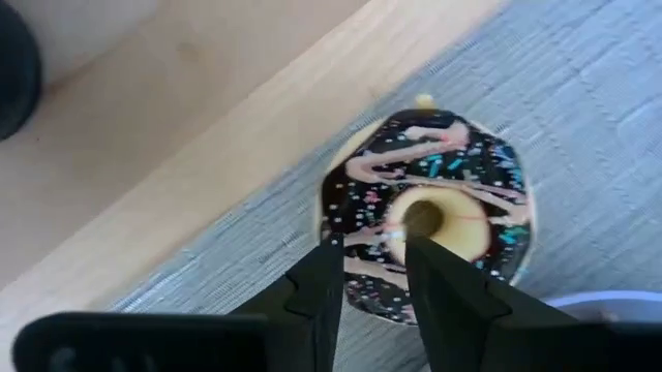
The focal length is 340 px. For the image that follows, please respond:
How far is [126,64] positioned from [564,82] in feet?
0.605

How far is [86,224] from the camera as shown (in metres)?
0.139

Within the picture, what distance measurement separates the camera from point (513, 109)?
0.144 meters

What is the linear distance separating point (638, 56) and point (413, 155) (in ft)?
0.392

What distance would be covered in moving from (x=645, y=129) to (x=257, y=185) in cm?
17.3

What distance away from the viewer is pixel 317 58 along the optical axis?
0.454ft

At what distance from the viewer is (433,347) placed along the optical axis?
0.079 metres

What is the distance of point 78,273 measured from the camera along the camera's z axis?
140 mm

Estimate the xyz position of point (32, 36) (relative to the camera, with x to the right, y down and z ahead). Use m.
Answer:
(-0.116, -0.059, 0.128)

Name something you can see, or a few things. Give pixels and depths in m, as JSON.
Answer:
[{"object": "dark brown donut", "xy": [434, 164], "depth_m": 0.114}]

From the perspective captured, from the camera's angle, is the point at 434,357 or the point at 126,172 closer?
the point at 434,357

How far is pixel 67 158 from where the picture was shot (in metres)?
0.136

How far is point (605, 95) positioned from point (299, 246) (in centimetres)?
14.9

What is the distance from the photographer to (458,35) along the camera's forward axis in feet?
0.460

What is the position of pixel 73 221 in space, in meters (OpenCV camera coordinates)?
(-0.109, 0.014, 0.138)

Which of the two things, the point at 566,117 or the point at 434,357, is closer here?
the point at 434,357

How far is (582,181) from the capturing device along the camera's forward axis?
14.8 centimetres
